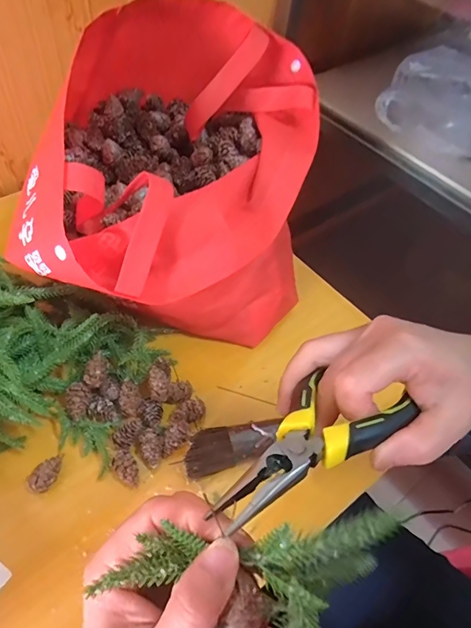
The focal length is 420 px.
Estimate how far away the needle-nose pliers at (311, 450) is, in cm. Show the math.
Edge pixels: (205, 518), (407, 393)
True size across the line of sight: about 11.7 cm
Size in the image = sqrt((407 - 205)^2 + (518 - 393)^2) = 238 px
Distance = focal length * true size / size in the image = 420 * 11.7 / 238 = 20.6 cm
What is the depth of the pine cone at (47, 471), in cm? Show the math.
Edge pixels: (63, 455), (30, 489)
True size across the line of sight: about 4.3 cm
Size in the image = sqrt((63 - 30)^2 + (489 - 455)^2) = 47 px
Distance = focal length * true size / size in the image = 420 * 4.3 / 47 = 38.4 cm
